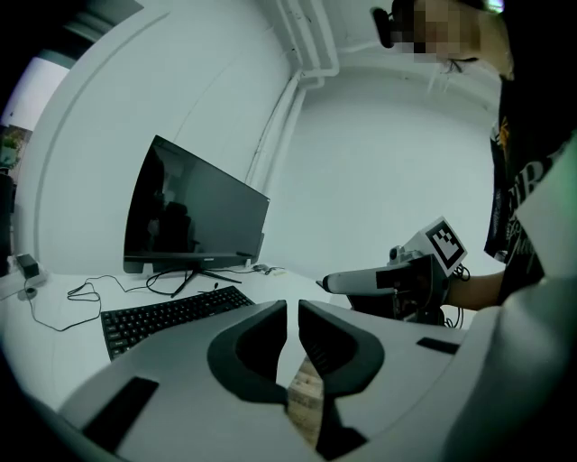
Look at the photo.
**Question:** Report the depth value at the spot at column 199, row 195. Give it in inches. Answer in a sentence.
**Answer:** The camera is separated from the spot at column 199, row 195 by 16.7 in.

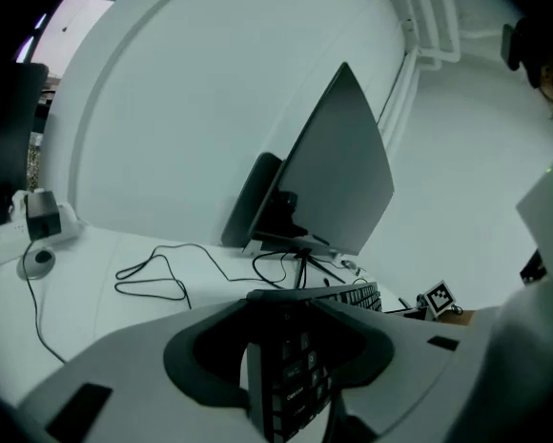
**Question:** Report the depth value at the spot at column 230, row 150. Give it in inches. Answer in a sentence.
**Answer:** The camera is separated from the spot at column 230, row 150 by 13.7 in.

